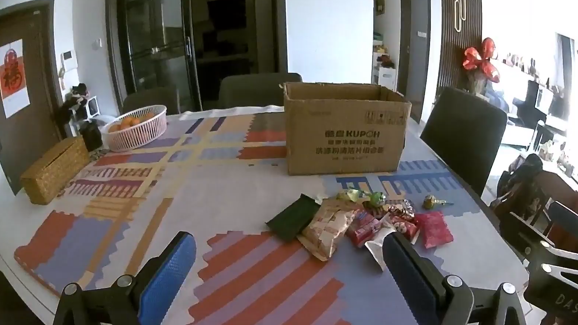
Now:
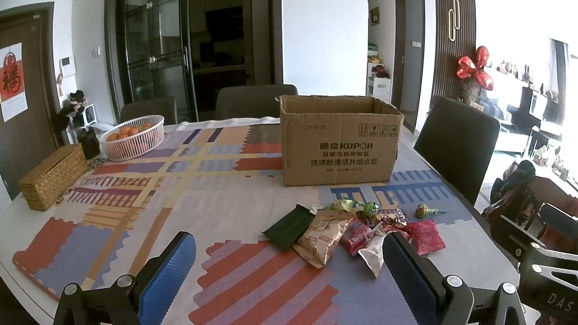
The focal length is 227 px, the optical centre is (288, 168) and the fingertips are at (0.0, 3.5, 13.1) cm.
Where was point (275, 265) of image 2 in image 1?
[278, 257]
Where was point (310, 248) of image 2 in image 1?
[315, 240]
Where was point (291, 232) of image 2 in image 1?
[295, 222]
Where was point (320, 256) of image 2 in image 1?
[325, 249]
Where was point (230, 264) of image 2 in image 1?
[231, 255]
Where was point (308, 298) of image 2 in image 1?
[312, 292]
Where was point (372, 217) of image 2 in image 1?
[379, 208]
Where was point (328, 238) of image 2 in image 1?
[334, 229]
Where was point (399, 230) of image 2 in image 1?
[407, 221]
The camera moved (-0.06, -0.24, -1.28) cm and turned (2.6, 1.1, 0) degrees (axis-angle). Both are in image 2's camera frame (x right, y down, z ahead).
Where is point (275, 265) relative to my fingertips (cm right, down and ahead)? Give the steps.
In image 1: (278, 257)
Lens distortion: small
With the camera's turn undone = (278, 257) rotated by (-2.6, -1.1, 0) degrees = (273, 269)
Shift in y = 269 − 265 = 4 px, too small to triangulate
Depth ≈ 28.4 cm
Right of the camera ≈ -1.8 cm
Down from the camera ≈ 12.9 cm
From the fingertips = (right, down, depth) − fingertips = (-1.8, 12.9, 28.4) − (0.0, 3.5, 13.1) = (-1.8, 9.4, 15.3) cm
Would the fingertips close on that exact spot? no
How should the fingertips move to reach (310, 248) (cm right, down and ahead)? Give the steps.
In image 1: (315, 240)
Lens distortion: small
With the camera's turn undone = (315, 240) rotated by (-2.6, -1.1, 0) degrees = (311, 251)
Shift in y = 251 − 248 = 3 px, too small to triangulate
Depth ≈ 28.8 cm
Right of the camera ≈ 2.9 cm
Down from the camera ≈ 10.6 cm
From the fingertips = (right, down, depth) − fingertips = (2.9, 10.6, 28.8) − (0.0, 3.5, 13.1) = (2.9, 7.1, 15.7) cm
Would the fingertips close on that exact spot? no
